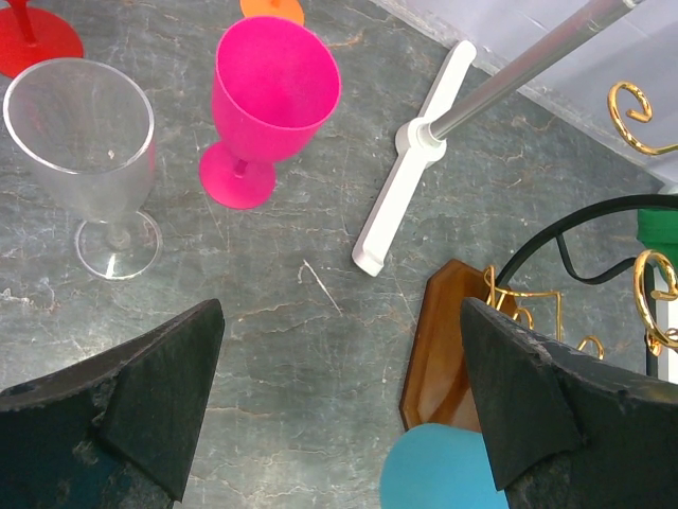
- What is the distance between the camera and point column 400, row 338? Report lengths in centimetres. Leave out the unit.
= 44.4
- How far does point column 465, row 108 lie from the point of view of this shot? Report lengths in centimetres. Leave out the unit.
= 42.1
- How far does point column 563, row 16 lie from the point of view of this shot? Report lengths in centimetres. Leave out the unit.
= 50.6
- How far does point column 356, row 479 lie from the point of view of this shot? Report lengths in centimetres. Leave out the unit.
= 38.9
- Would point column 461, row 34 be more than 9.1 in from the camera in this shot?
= yes
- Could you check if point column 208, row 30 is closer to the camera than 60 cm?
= yes
